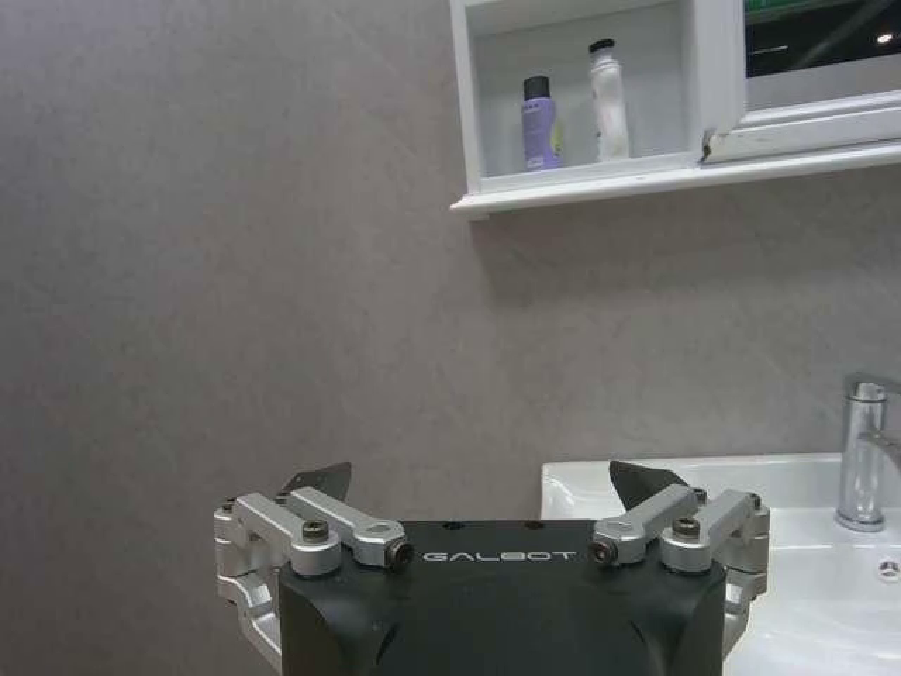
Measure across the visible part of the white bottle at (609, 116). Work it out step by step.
Real size ≈ 14.7 cm
Opposite edges: (601, 40), (615, 159)
Size in the image = √((615 − 601)² + (159 − 40)²) = 120 px
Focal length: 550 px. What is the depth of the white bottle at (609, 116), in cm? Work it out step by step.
Depth = focal length × real size ÷ size in the image = 550 × 14.7 ÷ 120 = 67.4 cm
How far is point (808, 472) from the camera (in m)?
0.727
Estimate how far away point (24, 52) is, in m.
0.880
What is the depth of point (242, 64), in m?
0.824
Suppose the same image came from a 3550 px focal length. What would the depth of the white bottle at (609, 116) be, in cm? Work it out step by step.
Depth = focal length × real size ÷ size in the image = 3550 × 14.7 ÷ 120 = 434.9 cm
